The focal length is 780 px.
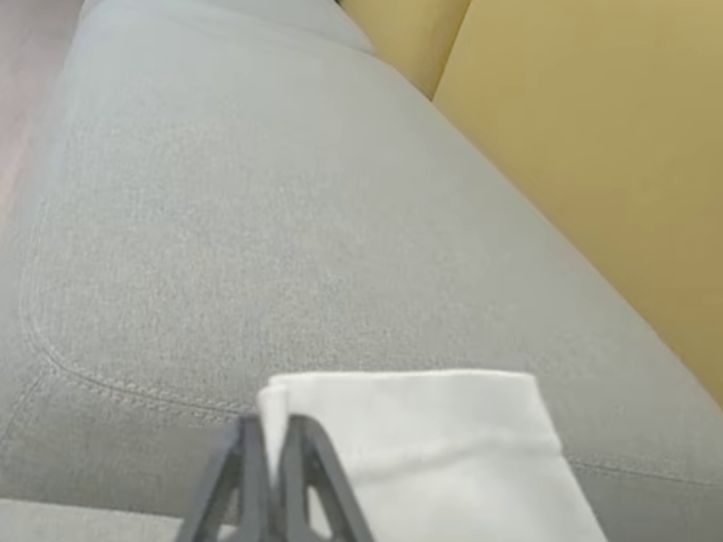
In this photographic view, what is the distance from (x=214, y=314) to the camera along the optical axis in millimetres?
462

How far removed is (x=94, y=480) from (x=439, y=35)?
4.253 feet

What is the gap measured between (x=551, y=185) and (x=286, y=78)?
0.360 metres

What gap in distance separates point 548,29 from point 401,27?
55.7cm

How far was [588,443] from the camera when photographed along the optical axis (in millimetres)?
513

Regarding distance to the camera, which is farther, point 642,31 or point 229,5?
point 229,5

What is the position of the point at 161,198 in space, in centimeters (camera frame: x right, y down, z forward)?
(-14.6, -5.3, 57.0)

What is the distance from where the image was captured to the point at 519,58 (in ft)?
4.027

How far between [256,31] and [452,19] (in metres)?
0.446

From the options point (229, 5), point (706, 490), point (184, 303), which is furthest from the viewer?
point (229, 5)

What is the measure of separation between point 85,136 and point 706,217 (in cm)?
57.5

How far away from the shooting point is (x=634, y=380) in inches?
23.22

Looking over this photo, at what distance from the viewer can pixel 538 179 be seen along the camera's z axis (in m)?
1.071

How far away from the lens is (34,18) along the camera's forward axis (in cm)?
238.0

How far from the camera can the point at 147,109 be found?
29.28 inches

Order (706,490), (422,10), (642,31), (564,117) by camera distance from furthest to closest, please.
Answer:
1. (422,10)
2. (564,117)
3. (642,31)
4. (706,490)

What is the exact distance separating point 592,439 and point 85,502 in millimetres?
322

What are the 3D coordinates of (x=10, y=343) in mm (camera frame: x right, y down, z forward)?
(-201, 41, 427)

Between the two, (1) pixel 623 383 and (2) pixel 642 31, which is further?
(2) pixel 642 31

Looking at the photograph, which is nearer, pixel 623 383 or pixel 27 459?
pixel 27 459

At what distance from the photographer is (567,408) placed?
1.730 ft

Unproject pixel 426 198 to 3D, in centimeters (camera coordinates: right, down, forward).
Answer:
(6.0, -6.6, 76.0)

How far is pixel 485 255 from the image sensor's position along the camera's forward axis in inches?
26.84
